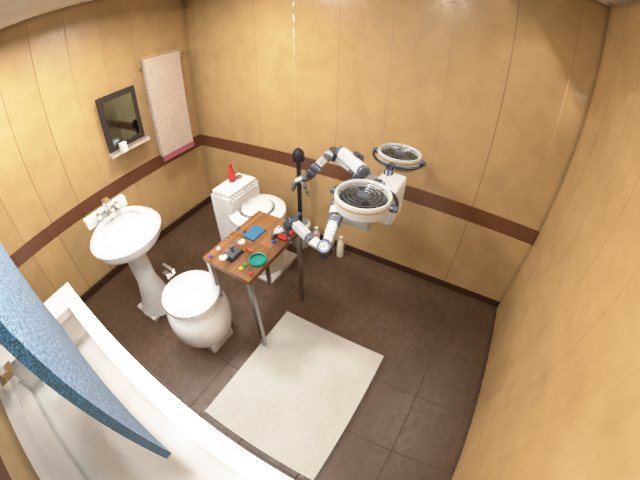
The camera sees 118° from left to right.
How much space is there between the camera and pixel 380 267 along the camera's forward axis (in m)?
2.978

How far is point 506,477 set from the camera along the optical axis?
35.26 inches

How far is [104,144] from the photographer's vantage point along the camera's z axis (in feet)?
7.443

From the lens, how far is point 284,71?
2312 millimetres

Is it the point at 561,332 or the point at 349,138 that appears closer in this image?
the point at 561,332

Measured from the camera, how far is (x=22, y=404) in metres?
1.185

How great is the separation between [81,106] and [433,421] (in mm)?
3691

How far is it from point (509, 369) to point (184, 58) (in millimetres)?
3897

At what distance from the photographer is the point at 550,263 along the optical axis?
1.553 meters

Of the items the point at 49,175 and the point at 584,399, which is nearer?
the point at 584,399

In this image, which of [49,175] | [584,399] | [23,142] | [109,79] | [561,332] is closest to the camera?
[584,399]

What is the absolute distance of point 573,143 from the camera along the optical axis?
1495 millimetres

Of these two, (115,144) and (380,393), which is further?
(115,144)

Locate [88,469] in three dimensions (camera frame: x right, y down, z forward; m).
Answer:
(-1.485, 1.473, 1.206)

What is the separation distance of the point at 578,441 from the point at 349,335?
6.229 ft

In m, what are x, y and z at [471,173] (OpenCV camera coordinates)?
(1.101, -0.483, 2.043)

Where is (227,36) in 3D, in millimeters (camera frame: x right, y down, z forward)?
(-845, -1858, 2334)

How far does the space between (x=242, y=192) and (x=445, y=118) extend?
1709 mm

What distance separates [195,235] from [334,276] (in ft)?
5.409

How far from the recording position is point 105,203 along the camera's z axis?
195.6 centimetres

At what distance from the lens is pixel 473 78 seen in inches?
65.02

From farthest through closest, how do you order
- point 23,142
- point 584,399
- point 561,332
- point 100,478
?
point 23,142 > point 100,478 > point 561,332 > point 584,399

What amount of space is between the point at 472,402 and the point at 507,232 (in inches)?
52.19
